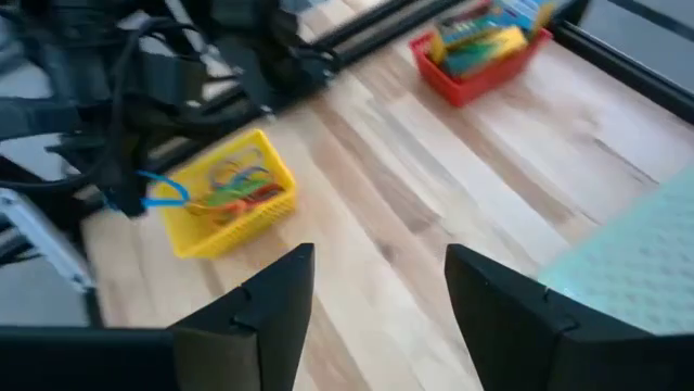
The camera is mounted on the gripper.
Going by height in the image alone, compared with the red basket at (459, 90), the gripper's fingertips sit lower.
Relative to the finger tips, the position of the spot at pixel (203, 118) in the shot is higher.
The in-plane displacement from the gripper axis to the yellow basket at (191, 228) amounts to 0.21m to the left and 0.14m down.
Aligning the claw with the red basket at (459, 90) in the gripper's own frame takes 0.13m to the right and 0.03m up.
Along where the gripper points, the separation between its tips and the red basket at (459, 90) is 0.37m.
